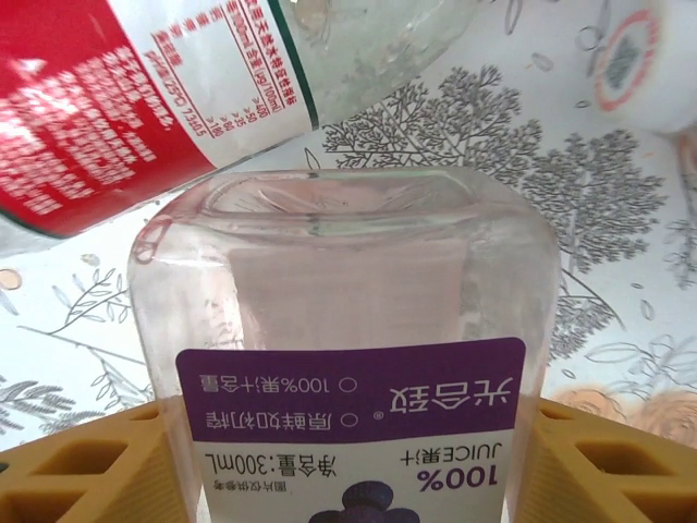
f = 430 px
**What's the depth of the point at (190, 53) in this frame? Use millimeters.**
Approximately 74 mm.

**What's the distance from my viewpoint to the point at (158, 305)? Use millimeters.**
Approximately 61 mm.

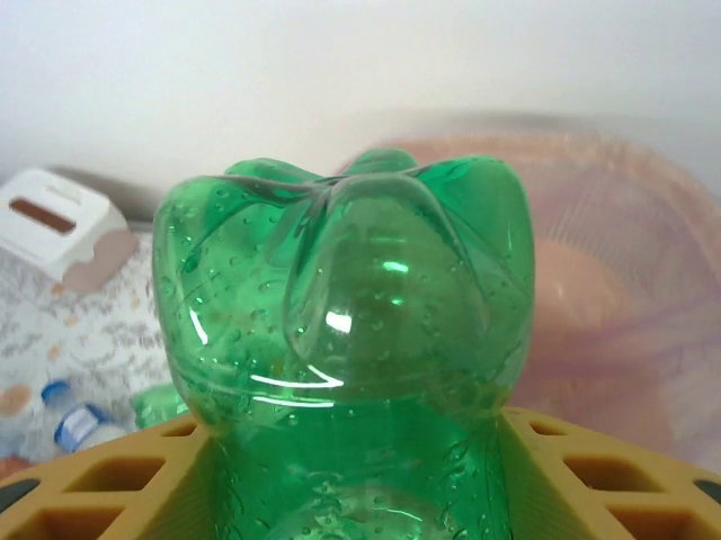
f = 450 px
**What's the depth of the point at (326, 87) in this frame? Use millimeters.**
Approximately 469 mm.

**What's the distance from my viewpoint to the point at (101, 105)? Use millimeters.**
Approximately 551 mm.

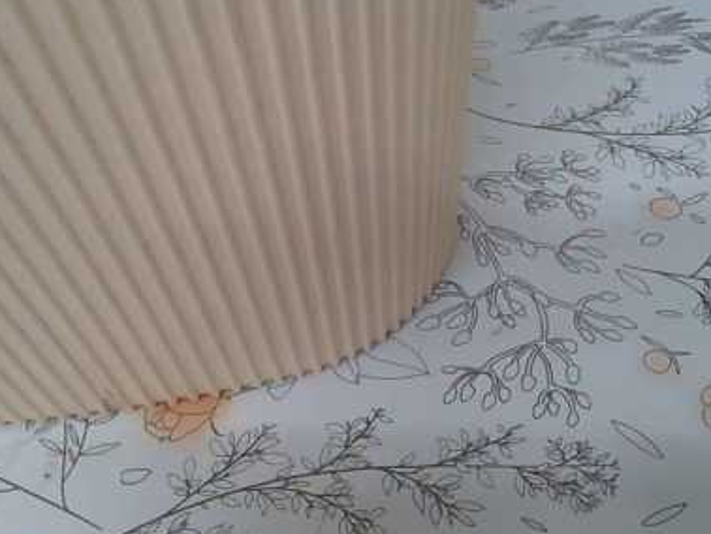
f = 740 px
**What's the depth of the point at (521, 418) in this frame? Use millimeters.**
Approximately 171 mm.

**What's the distance from my viewpoint to the point at (531, 521)? Use millimeters.**
Approximately 154 mm.

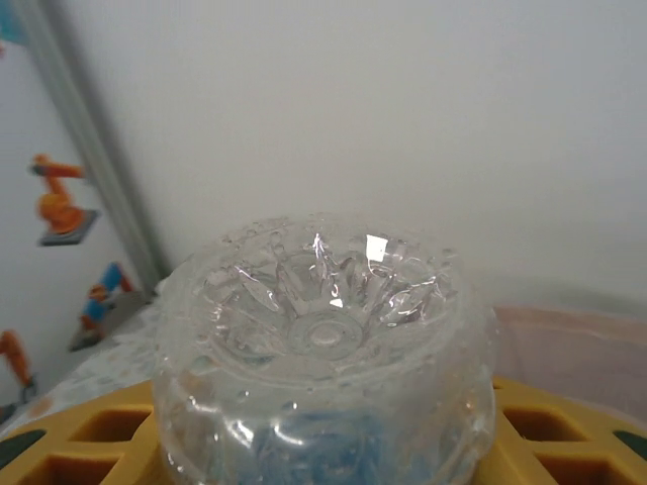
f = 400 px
**What's the depth of the point at (562, 36) in this frame? Use millimeters.**
Approximately 368 mm.

**What's the distance from my viewpoint to the point at (303, 268)? Use millimeters.**
Approximately 107 mm.

